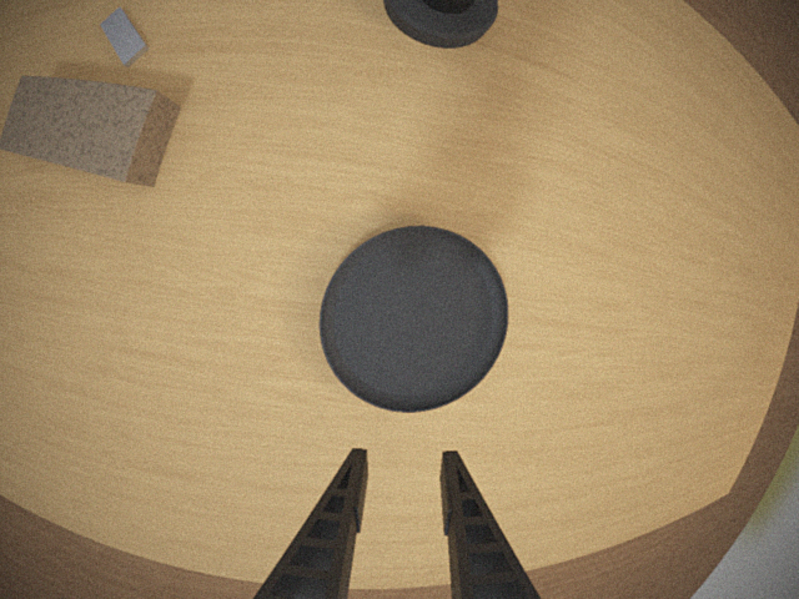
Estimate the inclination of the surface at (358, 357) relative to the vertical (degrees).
90 degrees
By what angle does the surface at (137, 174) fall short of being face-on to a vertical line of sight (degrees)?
90 degrees
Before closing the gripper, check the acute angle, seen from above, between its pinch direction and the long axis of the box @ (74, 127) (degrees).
18 degrees
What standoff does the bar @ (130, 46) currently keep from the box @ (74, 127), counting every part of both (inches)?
1.0 inches
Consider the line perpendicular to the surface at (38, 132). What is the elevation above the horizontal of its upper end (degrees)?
90 degrees
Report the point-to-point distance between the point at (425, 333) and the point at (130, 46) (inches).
13.3 inches
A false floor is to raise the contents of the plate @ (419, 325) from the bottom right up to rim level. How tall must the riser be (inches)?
0.4 inches
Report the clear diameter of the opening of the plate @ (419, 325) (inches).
5.5 inches
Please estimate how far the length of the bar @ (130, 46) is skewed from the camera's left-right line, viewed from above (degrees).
53 degrees
